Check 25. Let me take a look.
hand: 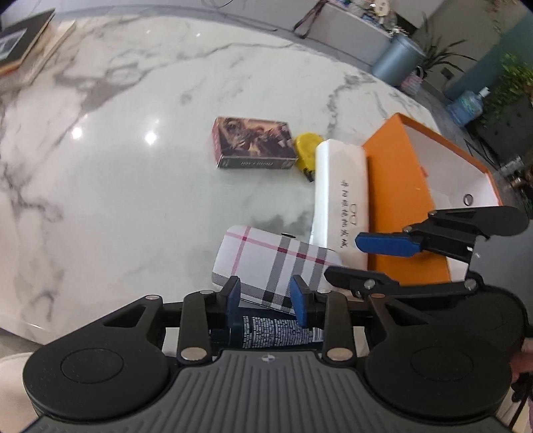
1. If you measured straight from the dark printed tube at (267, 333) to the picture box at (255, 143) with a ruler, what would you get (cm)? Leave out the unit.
18.9
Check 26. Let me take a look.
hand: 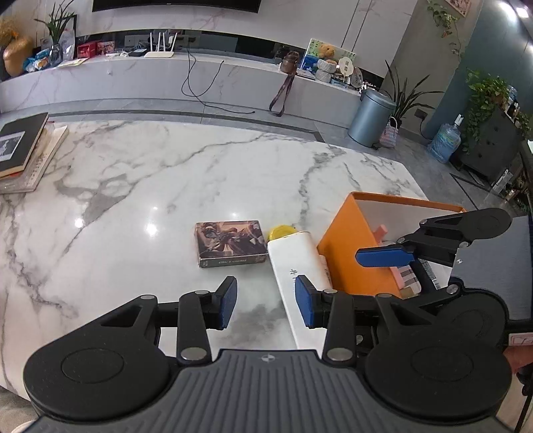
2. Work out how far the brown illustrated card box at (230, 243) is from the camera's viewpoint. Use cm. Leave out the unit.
31.2
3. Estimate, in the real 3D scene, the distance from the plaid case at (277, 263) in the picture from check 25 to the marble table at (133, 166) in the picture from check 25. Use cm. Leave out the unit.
17.4
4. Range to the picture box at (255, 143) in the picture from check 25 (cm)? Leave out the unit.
25.9
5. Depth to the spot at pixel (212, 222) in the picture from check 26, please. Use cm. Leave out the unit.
32.7
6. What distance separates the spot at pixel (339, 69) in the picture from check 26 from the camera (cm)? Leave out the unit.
159.8
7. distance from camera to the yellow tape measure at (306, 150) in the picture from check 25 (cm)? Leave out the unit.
28.7
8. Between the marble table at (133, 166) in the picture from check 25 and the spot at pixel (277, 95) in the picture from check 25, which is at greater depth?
spot at pixel (277, 95) in the picture from check 25
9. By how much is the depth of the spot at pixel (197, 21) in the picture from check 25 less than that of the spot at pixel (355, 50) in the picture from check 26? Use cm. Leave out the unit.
117.2
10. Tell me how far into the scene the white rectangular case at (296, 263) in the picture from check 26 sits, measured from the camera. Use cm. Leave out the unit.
28.3
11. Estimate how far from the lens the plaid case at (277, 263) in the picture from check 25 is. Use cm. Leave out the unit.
20.2
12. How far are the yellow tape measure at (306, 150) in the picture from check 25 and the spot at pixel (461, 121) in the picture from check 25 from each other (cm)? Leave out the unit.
269.8
